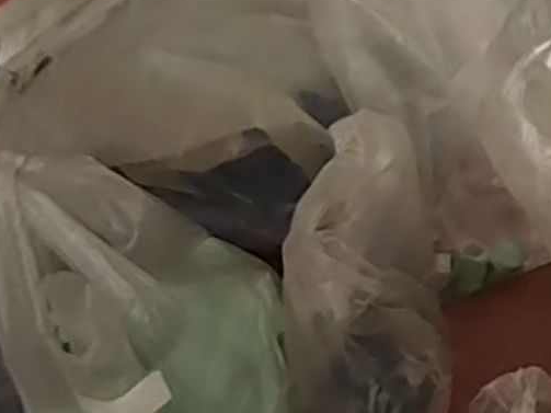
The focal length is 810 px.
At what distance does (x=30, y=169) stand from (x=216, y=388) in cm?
15.7

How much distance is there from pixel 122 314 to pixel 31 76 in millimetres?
210

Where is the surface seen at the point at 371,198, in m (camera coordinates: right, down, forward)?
(0.046, -0.003, 0.374)

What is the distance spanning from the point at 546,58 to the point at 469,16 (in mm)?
196

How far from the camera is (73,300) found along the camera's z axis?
36.3cm

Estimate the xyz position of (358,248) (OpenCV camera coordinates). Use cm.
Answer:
(4.2, 2.1, 39.5)

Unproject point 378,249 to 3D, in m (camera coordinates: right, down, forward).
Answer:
(0.054, 0.022, 0.413)

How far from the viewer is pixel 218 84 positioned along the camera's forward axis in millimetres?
437

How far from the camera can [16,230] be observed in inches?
14.13

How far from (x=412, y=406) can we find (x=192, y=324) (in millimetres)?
129

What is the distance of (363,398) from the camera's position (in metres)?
0.446

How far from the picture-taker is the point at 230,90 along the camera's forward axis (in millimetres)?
435

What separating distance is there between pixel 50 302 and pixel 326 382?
0.519ft

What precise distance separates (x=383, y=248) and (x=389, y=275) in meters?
0.017

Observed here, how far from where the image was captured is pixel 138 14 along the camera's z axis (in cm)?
53.0

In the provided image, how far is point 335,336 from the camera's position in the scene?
0.406 meters

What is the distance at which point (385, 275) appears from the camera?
1.318ft

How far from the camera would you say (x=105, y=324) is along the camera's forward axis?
37.1cm
